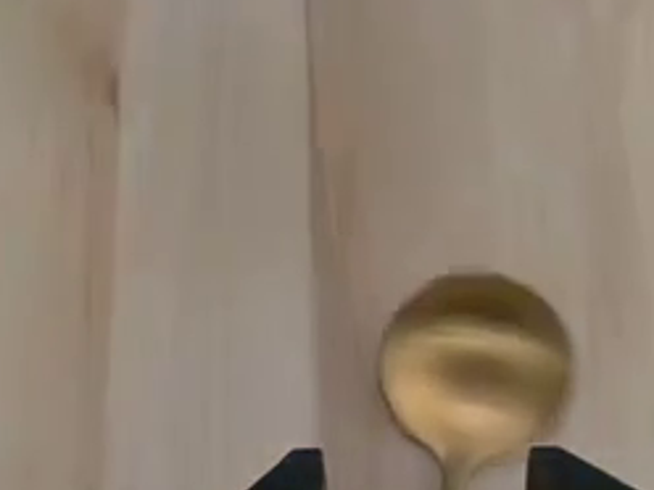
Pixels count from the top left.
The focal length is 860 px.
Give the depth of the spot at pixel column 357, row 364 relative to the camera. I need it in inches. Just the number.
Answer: 7.2
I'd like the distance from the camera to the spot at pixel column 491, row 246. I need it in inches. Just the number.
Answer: 7.5
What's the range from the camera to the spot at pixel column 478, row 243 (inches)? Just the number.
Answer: 7.5
